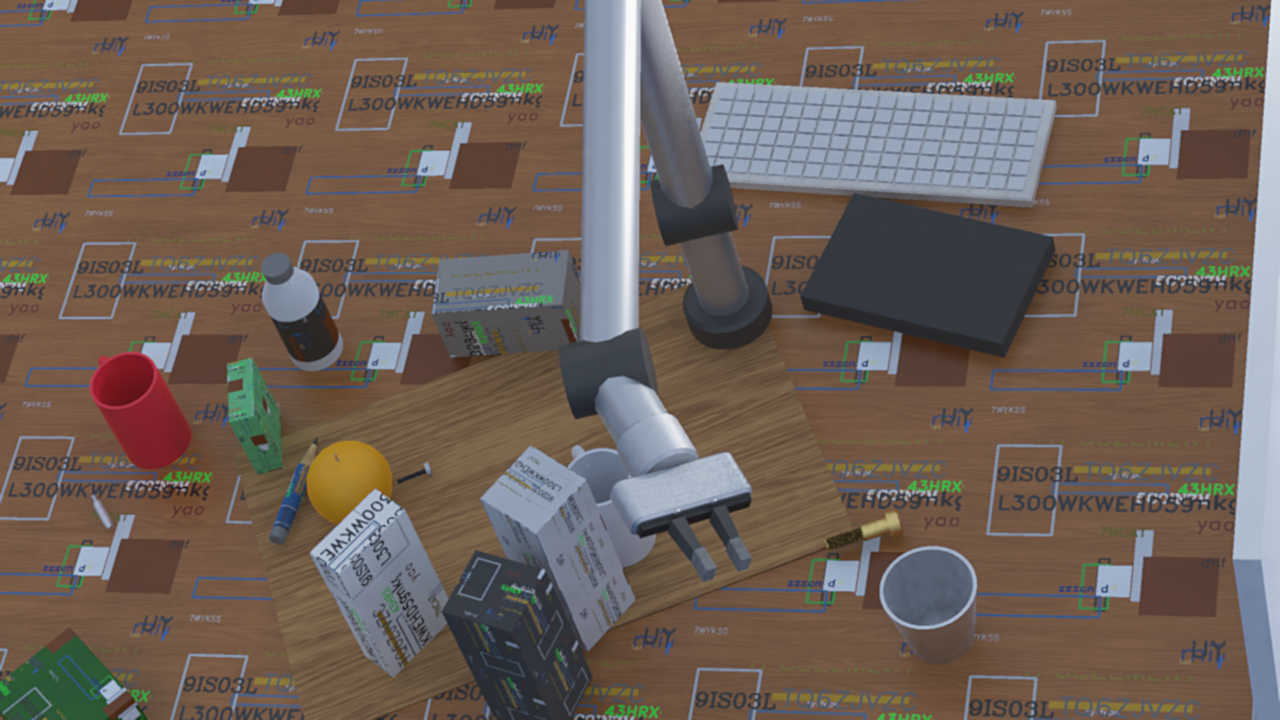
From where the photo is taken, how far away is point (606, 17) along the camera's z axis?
281.7 centimetres

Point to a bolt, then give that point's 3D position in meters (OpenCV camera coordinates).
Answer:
(868,531), at (0.210, 0.158, 3.022)

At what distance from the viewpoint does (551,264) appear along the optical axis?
10.587 feet

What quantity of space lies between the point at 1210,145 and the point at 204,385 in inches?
40.82

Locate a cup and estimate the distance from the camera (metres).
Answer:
(932, 602), 2.972 metres

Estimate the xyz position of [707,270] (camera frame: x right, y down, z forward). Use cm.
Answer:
(6.4, -8.5, 313.5)

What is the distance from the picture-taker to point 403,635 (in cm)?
304.3

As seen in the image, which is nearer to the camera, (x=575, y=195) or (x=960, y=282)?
(x=960, y=282)

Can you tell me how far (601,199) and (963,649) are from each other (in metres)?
0.537

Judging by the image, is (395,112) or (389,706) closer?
(389,706)

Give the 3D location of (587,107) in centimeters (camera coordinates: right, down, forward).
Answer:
(-4.5, -21.6, 280.2)

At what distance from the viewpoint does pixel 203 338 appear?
3.372 metres

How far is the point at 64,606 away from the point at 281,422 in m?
0.281

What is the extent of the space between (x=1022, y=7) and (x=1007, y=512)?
0.628m

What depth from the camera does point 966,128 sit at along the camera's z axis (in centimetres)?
329.6

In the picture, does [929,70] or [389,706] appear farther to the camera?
[929,70]

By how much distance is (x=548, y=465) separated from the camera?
292.0cm

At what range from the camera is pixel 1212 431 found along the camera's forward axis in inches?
119.32

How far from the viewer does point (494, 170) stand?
342.2 centimetres
